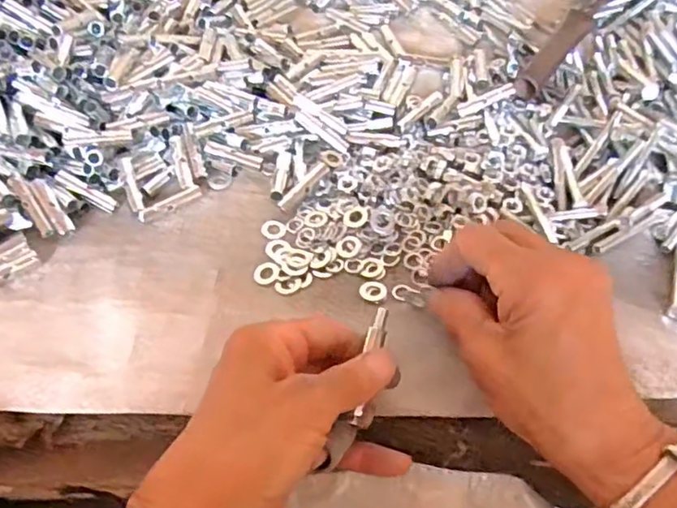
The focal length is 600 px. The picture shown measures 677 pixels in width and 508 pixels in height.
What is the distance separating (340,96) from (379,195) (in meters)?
0.105

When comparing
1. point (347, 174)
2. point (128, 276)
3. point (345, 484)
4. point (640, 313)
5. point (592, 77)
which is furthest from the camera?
point (592, 77)

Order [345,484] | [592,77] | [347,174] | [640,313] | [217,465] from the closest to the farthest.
[217,465]
[345,484]
[640,313]
[347,174]
[592,77]

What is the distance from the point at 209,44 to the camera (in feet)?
1.517

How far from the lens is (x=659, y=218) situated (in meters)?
0.377

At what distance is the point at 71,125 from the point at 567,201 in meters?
0.340

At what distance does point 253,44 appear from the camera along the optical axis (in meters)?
0.464

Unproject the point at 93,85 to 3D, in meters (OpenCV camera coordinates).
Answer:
(-0.171, -0.118, 0.416)

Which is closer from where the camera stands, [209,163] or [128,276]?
[128,276]

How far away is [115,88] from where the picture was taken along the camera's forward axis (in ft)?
1.366

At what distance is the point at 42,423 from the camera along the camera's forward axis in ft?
1.044

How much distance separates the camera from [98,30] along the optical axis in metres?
0.447

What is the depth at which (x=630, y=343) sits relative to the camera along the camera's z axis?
307 mm

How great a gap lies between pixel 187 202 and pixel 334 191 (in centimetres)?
9.8

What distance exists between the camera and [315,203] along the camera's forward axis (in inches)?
15.52

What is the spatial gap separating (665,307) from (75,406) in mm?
327

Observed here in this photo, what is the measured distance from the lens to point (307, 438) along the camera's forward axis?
229 millimetres

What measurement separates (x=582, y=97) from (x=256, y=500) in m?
0.380

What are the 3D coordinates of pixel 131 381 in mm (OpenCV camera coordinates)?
(-109, 67, 313)

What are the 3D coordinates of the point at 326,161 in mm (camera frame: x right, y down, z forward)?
(-8, -64, 412)

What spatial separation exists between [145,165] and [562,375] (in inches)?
11.97

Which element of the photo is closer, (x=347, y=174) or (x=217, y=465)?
(x=217, y=465)

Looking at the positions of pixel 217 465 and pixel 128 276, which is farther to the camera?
pixel 128 276
